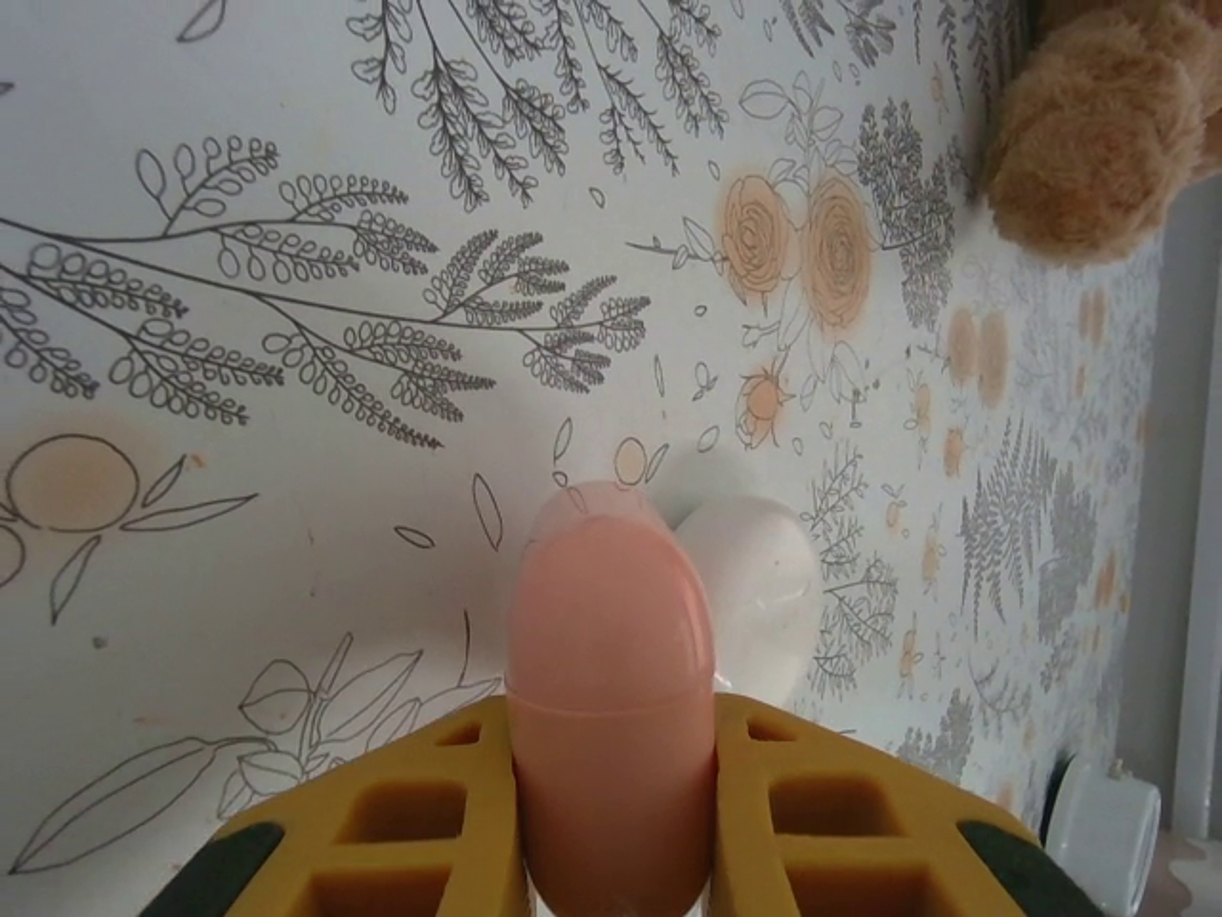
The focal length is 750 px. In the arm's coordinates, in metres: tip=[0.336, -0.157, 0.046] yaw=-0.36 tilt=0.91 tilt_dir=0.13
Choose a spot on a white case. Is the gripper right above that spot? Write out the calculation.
White case: pixel (764, 581)
Spot straight below the gripper: (449, 677)
Error right in the picture ≈ 0.058 m
Error up in the picture ≈ 0.008 m
Picture right, in the arm's axes = (cos(yaw), sin(yaw)) = (cos(-0.36), sin(-0.36)) = (0.936, -0.352)
Picture up, in the arm's axes = (-sin(yaw), cos(yaw)) = (0.352, 0.936)
Move = error right × picture right + error up × picture up = 0.058 × (0.936, -0.352) + 0.008 × (0.352, 0.936) = (0.057, -0.013) m
Goal = tip + move = (0.336, -0.157) + (0.057, -0.013) = (0.393, -0.170) m
Length of the move = √(0.057² + (-0.013)²) = 0.058 m
Lined up (within 0.02 m)? 0.058 ≥ 0.02, so no
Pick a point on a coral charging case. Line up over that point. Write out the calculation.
Coral charging case: pixel (611, 688)
Spot straight below the gripper: (449, 677)
Error right in the picture ≈ -0.017 m, after correcting for the viewing angle (in raw pixels, the point is right of the landing spot)
Error up in the picture ≈ 0.015 m
Picture right, in the arm's axes = (cos(yaw), sin(yaw)) = (cos(-0.36), sin(-0.36)) = (0.936, -0.352)
Picture up, in the arm's axes = (-sin(yaw), cos(yaw)) = (0.352, 0.936)
Move = error right × picture right + error up × picture up = -0.017 × (0.936, -0.352) + 0.015 × (0.352, 0.936) = (-0.011, 0.020) m
Goal = tip + move = (0.336, -0.157) + (-0.011, 0.020) = (0.325, -0.137) m
Length of the move = √((-0.011)² + 0.020²) = 0.023 m
Lined up already (within 0.02 m)? 0.023 ≥ 0.02, so no
